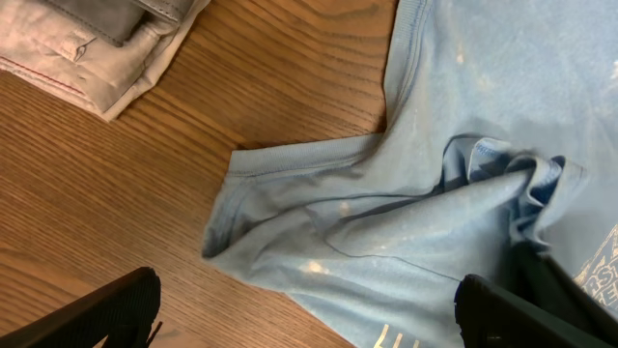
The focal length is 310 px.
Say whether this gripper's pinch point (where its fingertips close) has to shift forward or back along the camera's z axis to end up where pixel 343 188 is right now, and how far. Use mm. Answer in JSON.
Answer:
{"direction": "forward", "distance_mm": 128}

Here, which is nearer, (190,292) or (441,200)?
(441,200)

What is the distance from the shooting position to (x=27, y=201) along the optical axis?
8.97 inches

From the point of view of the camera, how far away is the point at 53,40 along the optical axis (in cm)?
16.9

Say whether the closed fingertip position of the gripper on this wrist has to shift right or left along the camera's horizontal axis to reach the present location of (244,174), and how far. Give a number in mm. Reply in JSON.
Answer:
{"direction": "left", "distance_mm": 45}

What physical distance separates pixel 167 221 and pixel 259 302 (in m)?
0.093

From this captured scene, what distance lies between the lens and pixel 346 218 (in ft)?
0.749

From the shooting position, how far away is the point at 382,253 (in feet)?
0.764

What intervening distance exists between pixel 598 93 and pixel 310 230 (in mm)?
223

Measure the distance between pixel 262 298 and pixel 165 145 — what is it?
0.135 metres

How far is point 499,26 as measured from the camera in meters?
0.209

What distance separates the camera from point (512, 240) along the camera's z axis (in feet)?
0.759

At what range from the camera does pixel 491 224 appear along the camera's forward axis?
0.230 meters

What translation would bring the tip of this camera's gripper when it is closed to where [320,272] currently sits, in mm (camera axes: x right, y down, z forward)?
(8, 39, 140)

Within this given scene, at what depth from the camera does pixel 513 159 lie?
0.729ft

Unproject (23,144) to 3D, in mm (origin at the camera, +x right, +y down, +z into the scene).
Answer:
(-203, -21, 220)

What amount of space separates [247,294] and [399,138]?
16.3 cm

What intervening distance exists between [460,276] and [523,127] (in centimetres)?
11.9

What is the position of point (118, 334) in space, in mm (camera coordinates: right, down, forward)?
(-50, 41, 80)

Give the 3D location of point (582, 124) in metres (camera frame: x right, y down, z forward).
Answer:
(0.194, -0.036, 0.220)

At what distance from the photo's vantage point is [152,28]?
0.568ft

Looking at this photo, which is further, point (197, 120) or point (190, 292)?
point (190, 292)

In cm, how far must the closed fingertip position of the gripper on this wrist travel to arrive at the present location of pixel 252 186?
13.7

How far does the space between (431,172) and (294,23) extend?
13.9cm
